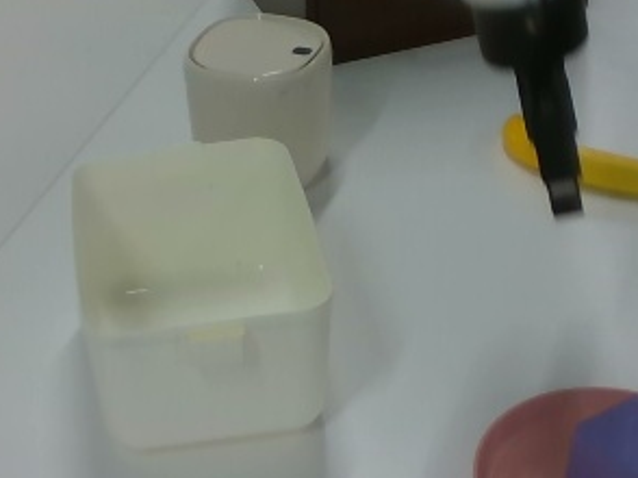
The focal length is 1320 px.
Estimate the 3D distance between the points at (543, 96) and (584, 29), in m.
0.057
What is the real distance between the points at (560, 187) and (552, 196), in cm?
1.3
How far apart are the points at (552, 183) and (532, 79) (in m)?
0.078
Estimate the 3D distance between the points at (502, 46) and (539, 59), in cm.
2.7
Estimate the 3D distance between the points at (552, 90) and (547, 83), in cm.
0.5
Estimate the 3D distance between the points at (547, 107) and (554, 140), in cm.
2.4
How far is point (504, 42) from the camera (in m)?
0.908
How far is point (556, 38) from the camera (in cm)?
90.0
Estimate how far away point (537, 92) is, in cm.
92.2
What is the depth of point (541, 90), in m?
0.919
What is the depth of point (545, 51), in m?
0.904
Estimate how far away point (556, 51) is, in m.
0.904
